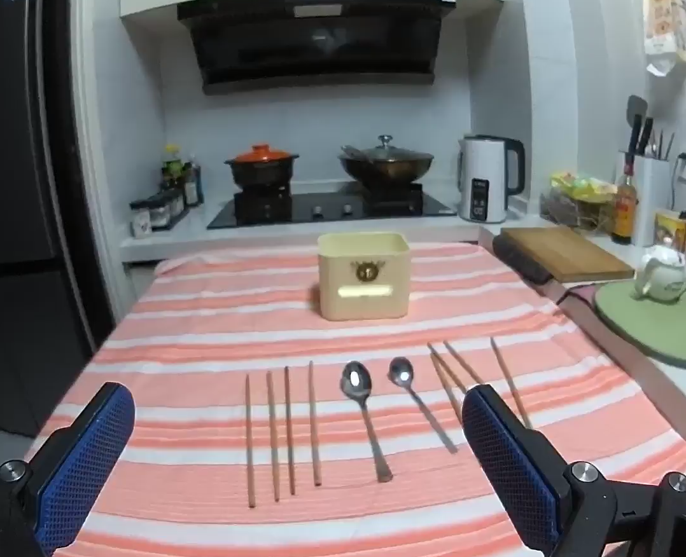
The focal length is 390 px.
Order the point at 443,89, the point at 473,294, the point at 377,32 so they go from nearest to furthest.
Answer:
1. the point at 473,294
2. the point at 377,32
3. the point at 443,89

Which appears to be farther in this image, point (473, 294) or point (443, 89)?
point (443, 89)

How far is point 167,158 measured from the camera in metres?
1.38

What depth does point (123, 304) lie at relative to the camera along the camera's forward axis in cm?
101.5

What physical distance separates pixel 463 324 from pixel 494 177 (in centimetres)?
54.3

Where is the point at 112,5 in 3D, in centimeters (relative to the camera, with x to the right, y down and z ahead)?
(-67.8, -85.2, 83.4)

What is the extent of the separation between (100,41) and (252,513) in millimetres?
1185

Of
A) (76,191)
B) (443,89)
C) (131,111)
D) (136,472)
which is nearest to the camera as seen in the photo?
(136,472)

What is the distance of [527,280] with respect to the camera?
81.3 cm

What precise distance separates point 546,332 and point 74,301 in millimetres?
1207

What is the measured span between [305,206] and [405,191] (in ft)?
1.11

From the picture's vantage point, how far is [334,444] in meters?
0.43

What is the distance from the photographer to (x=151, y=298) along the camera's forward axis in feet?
2.64

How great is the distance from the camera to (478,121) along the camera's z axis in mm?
1444

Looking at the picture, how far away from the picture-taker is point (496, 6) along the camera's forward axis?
3.499 feet

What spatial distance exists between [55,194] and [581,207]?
148.5 centimetres

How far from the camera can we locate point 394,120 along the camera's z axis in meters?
1.50

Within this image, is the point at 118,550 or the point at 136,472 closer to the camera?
the point at 118,550

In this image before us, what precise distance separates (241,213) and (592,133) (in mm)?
1172

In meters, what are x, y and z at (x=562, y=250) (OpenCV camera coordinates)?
(0.508, -0.063, 0.802)

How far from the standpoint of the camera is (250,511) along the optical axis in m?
0.34

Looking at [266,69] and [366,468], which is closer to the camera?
[366,468]

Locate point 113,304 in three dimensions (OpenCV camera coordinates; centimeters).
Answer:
(-65.3, 7.6, 98.7)
